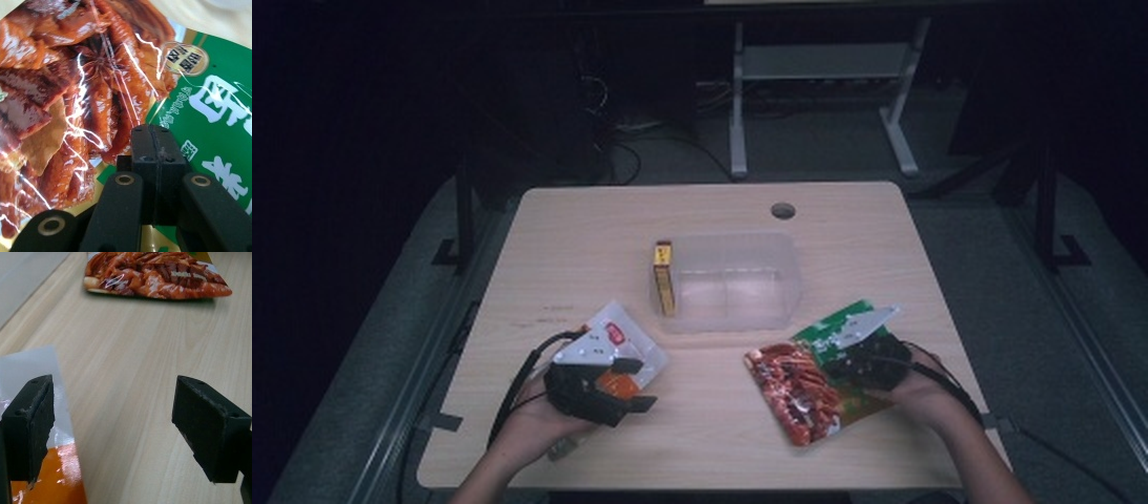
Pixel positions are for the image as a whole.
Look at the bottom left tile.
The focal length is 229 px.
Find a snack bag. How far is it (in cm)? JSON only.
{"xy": [155, 273], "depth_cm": 24.5}
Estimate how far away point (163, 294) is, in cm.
24.3
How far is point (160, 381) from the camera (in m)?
0.198
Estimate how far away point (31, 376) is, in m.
0.140
